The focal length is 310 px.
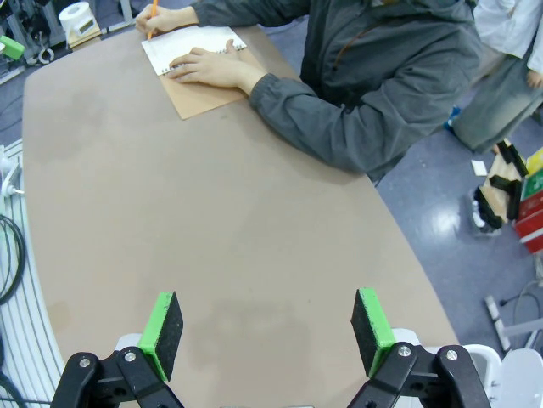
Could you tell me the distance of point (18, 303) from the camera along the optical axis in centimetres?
48.7

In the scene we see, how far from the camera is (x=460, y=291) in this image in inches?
56.70

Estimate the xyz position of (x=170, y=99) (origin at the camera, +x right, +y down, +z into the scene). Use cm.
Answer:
(-19.3, -21.9, 54.6)

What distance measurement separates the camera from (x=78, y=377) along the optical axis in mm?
72

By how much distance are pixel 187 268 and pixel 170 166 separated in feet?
0.57

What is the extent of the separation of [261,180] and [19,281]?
0.58 m

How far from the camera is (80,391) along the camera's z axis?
2.67 inches

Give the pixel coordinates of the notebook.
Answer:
(191, 44)

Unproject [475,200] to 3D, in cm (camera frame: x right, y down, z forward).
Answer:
(121.3, -7.6, 155.3)

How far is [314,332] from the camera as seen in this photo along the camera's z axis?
42.6 cm

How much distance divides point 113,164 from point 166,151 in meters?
0.10

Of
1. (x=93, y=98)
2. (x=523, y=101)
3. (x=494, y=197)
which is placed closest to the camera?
(x=93, y=98)

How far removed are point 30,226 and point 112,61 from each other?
1.309ft

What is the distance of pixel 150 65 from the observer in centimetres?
57.7

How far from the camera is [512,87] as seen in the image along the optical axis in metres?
1.21

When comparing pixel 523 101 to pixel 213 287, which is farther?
pixel 523 101

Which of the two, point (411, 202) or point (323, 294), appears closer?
point (323, 294)

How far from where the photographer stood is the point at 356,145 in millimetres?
473
